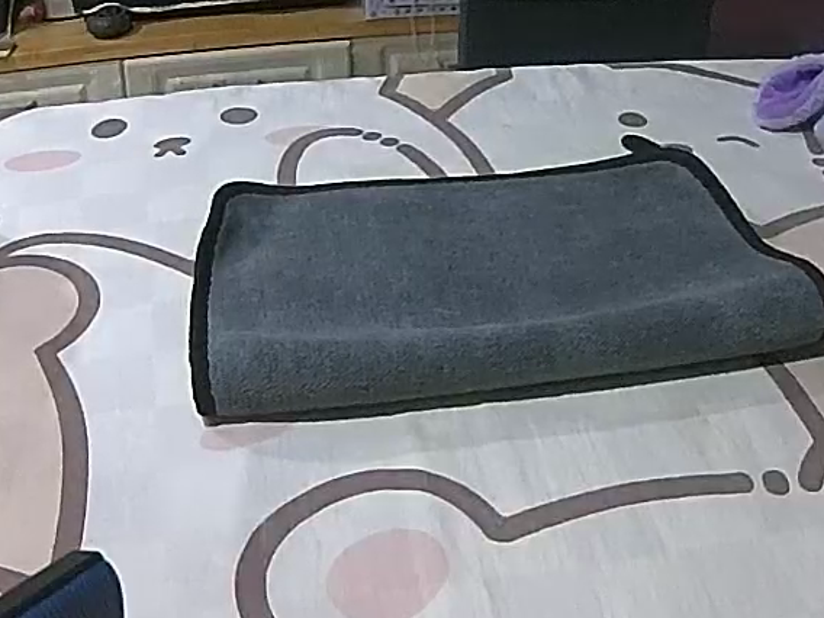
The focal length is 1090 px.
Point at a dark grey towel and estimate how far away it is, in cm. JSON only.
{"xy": [356, 295], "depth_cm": 51.2}
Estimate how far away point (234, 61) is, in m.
2.165
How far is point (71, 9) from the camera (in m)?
2.169
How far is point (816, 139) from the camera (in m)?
0.695
